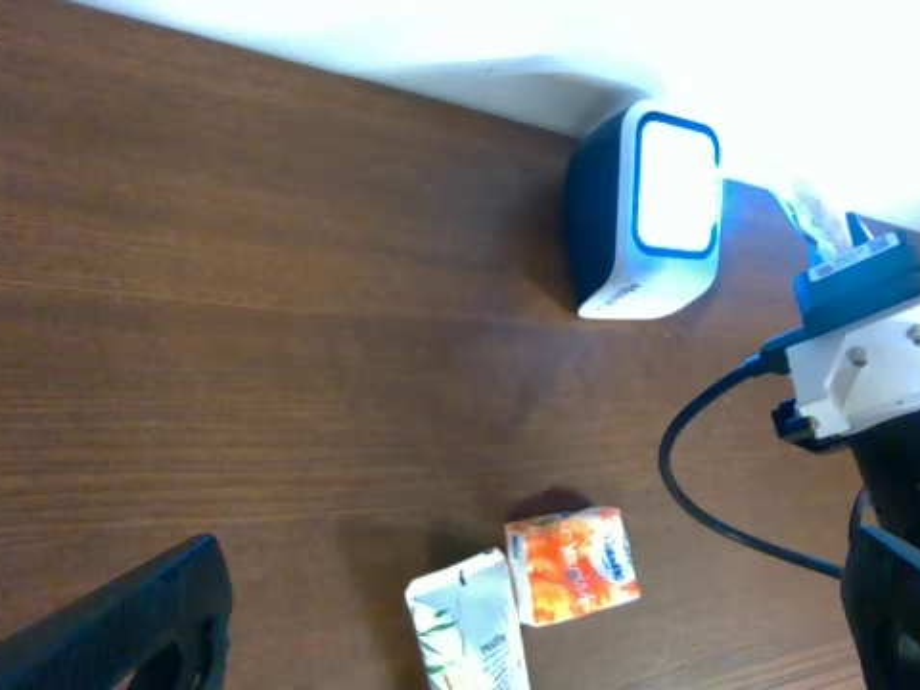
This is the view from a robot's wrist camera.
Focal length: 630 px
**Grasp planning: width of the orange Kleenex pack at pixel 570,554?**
5.4 cm

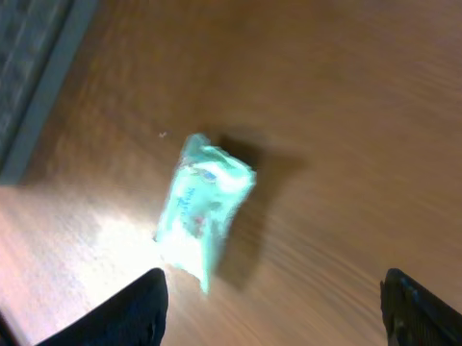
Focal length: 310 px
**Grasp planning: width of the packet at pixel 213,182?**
5.8 cm

